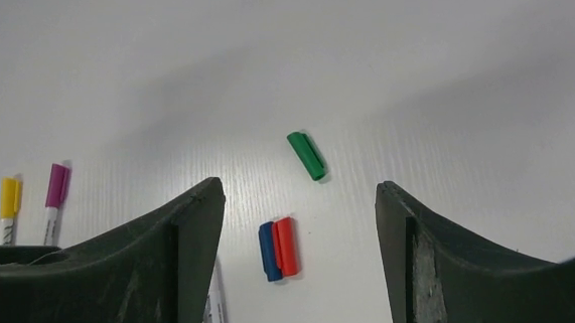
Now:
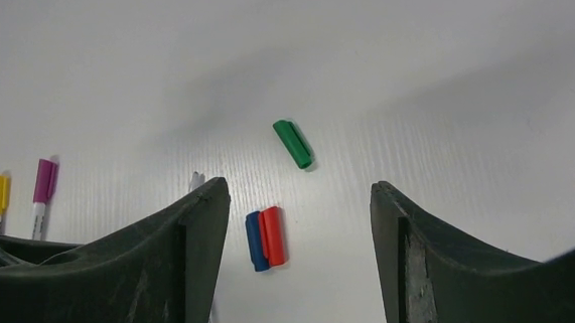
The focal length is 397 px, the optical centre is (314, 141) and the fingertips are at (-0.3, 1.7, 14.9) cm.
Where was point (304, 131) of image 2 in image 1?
[318, 143]
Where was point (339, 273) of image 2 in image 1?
[352, 285]
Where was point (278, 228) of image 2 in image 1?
[291, 239]
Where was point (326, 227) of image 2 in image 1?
[339, 239]
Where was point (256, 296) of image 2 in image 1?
[269, 307]
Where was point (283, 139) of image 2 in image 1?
[297, 150]
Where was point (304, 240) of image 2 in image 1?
[317, 252]
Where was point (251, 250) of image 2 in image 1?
[264, 260]
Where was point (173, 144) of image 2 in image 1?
[186, 152]
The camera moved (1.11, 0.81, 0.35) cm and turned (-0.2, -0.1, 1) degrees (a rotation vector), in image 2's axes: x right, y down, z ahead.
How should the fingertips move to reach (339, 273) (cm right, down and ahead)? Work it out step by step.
Same point in image 1: (352, 285)
Lens distortion: small
Corrected for the turn = (352, 285) rotated by (0.2, 0.1, -1) degrees = (355, 283)
Parallax in x = 355 - 339 = 16 px
Pixels from centre = 355 - 314 = 41 px
Depth = (focal length * move right - pixels from centre * move ahead) / parallax = (397 * 1.11 - 41 * 0.35) / 16 = (440.67 - 14.35) / 16 = 426.32 / 16 = 26.6 cm
Right of the camera = (x - centre x) * depth / focal length = (339 - 314) * 26.6 / 397 = 1.7 cm
Down from the camera = (y - centre y) * depth / focal length = (273 - 141) * 26.6 / 397 = 8.8 cm
From the fingertips = (right, down, depth) - fingertips = (1.7, 8.8, 26.6) - (-0.3, 1.7, 14.9) = (2.0, 7.1, 11.7) cm
Between the fingers? no
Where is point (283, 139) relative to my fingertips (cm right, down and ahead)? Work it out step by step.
Same point in image 1: (297, 150)
Lens distortion: small
Corrected for the turn = (297, 150) rotated by (0.2, 0.1, -1) degrees = (298, 149)
Parallax in x = 298 - 283 = 15 px
Pixels from centre = 298 - 314 = -16 px
Depth = (focal length * move right - pixels from centre * move ahead) / parallax = (397 * 1.11 - (-16) * 0.35) / 15 = (440.67 - (-5.6)) / 15 = 446.27 / 15 = 29.8 cm
Right of the camera = (x - centre x) * depth / focal length = (283 - 314) * 29.8 / 397 = -2.3 cm
Down from the camera = (y - centre y) * depth / focal length = (139 - 141) * 29.8 / 397 = -0.2 cm
From the fingertips = (right, down, depth) - fingertips = (-2.3, -0.2, 29.8) - (-0.3, 1.7, 14.9) = (-2.0, -1.9, 14.9) cm
Between the fingers? no
